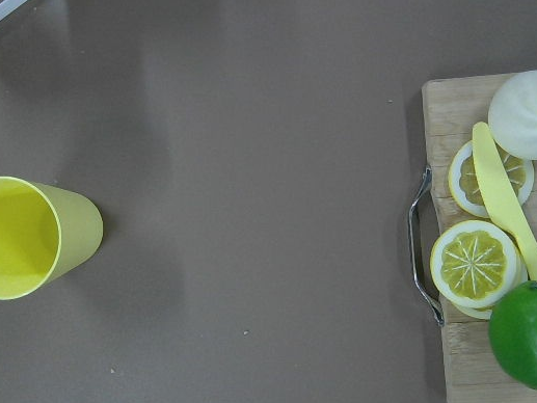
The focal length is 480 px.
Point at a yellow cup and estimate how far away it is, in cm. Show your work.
Position in the image: (23, 233)
Edges: (28, 182), (28, 293)
Size in pixels = 293 − 182 = 111 px
True size ≈ 7.6 cm
Depth = focal length × true size ÷ size in pixels = 480 × 7.6 ÷ 111 = 32.9 cm
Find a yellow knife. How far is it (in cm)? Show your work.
Position in the image: (501, 204)
Edges: (492, 220), (521, 207)
Size in pixels = √((521 − 492)² + (220 − 207)²) = 32 px
True size ≈ 2.1 cm
Depth = focal length × true size ÷ size in pixels = 480 × 2.1 ÷ 32 = 31.5 cm
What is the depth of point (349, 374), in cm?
36.1
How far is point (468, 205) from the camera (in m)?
0.340
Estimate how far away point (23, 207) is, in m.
0.358
